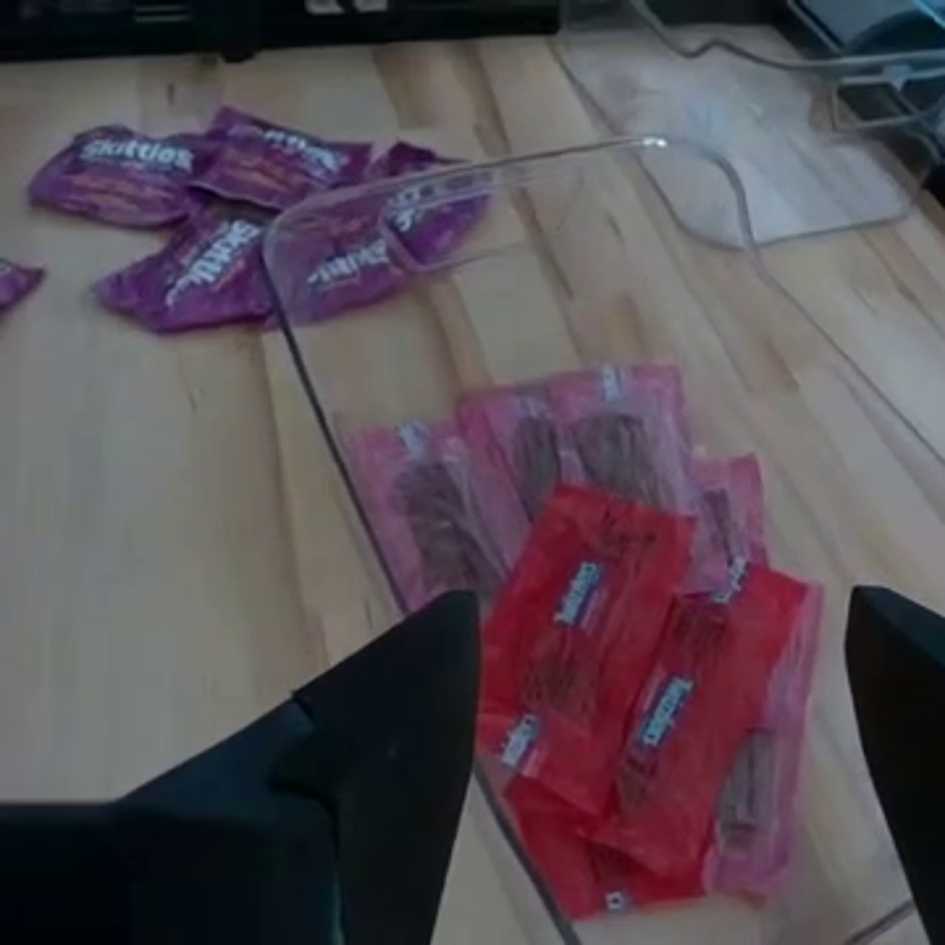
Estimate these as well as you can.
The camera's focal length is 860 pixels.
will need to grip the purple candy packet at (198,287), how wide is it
0.073 m.

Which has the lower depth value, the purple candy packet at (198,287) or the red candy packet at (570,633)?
The red candy packet.

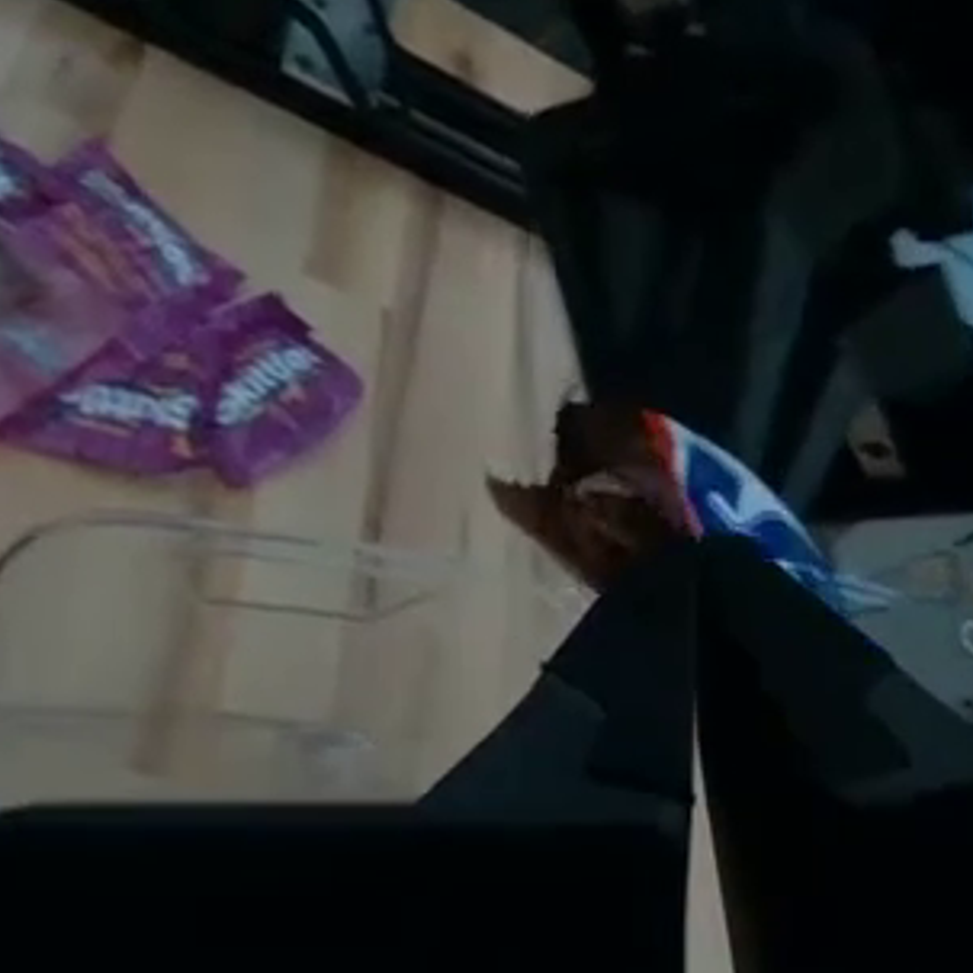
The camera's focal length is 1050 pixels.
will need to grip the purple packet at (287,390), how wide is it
0.062 m.

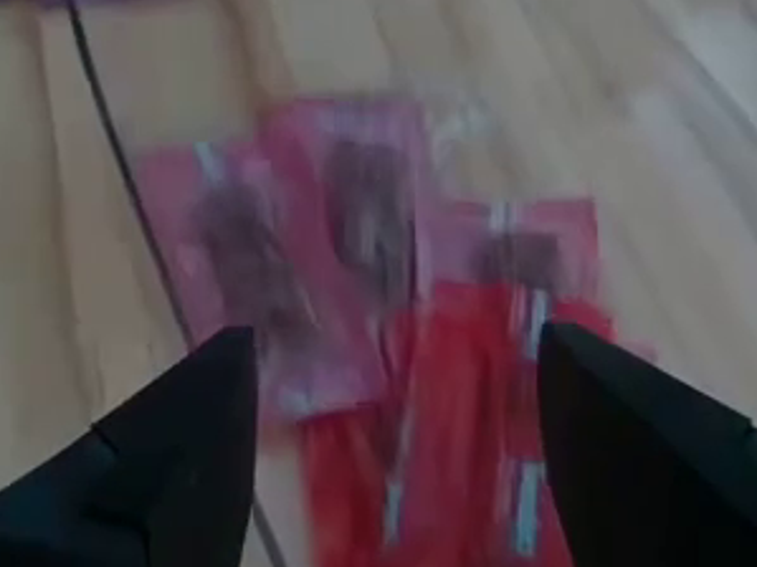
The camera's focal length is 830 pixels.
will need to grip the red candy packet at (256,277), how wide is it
0.052 m.

